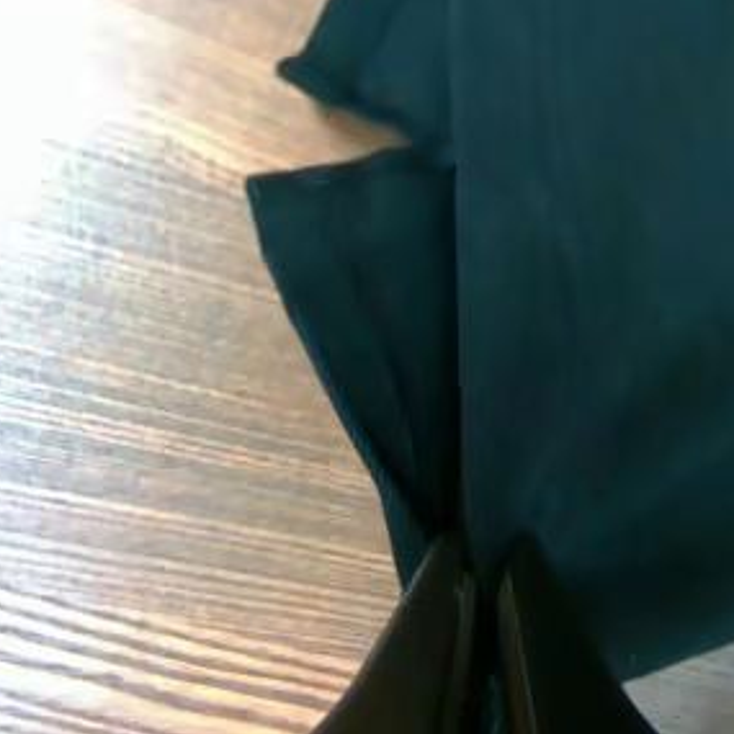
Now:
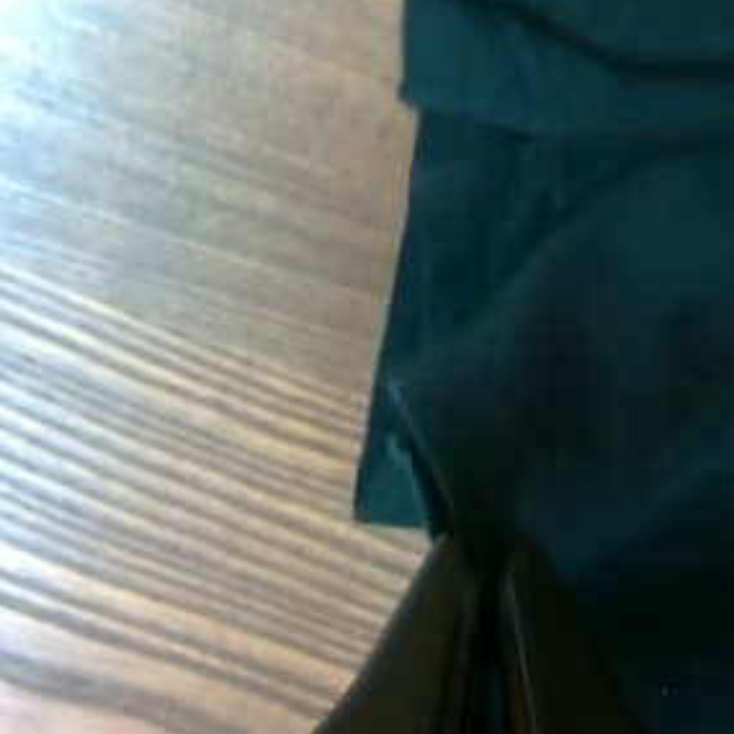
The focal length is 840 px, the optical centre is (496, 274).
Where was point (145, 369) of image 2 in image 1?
[22, 648]
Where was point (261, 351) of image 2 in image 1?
[158, 609]
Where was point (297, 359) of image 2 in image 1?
[202, 613]
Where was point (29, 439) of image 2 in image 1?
out of view
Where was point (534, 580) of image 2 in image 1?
on the gripper
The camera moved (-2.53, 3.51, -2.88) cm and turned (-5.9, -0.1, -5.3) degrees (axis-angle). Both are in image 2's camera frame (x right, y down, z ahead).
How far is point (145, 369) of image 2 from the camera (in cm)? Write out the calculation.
Match in image 1: (22, 648)
Lens distortion: small
Corrected for the turn = (22, 648) rotated by (5.9, 0.1, 5.3) degrees = (14, 506)
Parallax in y = 506 - 369 = 137 px
Pixels from centre = 506 - 274 = 232 px
Depth = (focal length · move down - pixels from centre · move ahead) / parallax = (840 · 3.51 - 232 · (-2.88)) / 137 = (2948.4 - (-668.16)) / 137 = 3616.56 / 137 = 26.4 cm
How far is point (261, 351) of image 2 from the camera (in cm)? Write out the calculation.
Match in image 1: (158, 609)
Lens distortion: small
Corrected for the turn = (158, 609) rotated by (5.9, 0.1, 5.3) degrees = (146, 481)
Parallax in y = 481 - 351 = 130 px
Pixels from centre = 481 - 274 = 207 px
Depth = (focal length · move down - pixels from centre · move ahead) / parallax = (840 · 3.51 - 207 · (-2.88)) / 130 = (2948.4 - (-596.16)) / 130 = 3544.56 / 130 = 27.3 cm
